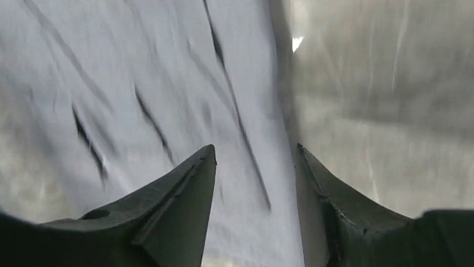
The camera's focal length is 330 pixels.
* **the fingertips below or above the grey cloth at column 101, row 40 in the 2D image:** below
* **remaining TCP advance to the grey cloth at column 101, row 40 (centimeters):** 8.6
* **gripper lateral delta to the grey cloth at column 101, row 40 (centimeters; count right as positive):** -9.8
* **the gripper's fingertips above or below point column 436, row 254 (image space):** above
